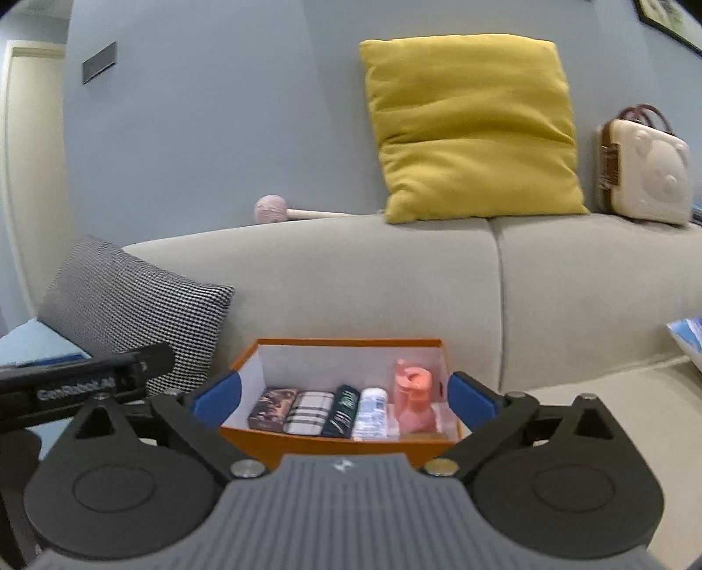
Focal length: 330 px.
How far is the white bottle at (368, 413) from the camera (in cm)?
47.9
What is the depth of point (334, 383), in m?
0.52
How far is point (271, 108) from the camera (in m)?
0.65
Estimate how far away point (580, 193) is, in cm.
53.6
